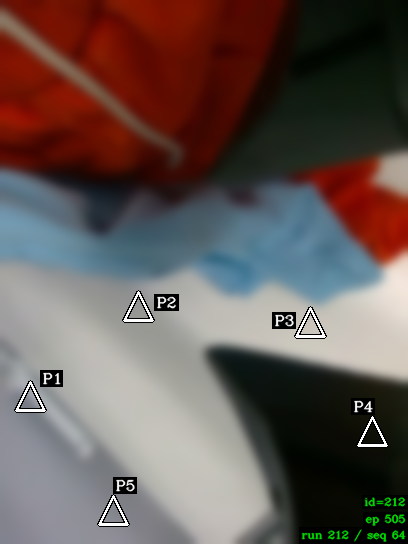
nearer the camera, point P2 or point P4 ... point P4
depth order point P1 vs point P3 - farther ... point P1
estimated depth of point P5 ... 46.7 cm
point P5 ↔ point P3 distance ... 40.6 cm
